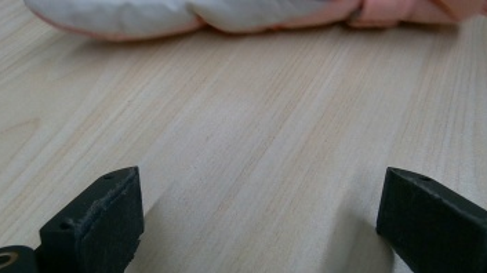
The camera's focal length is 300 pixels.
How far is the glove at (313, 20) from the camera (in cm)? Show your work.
True span: about 19.4 cm
Endpoints: (43, 20), (464, 20)
Apparent span = 464 - 43 = 421 px
Depth = focal length * true span / apparent span = 300 * 19.4 / 421 = 13.8 cm
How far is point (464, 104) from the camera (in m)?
0.13
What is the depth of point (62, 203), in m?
0.11
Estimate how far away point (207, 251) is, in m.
0.10
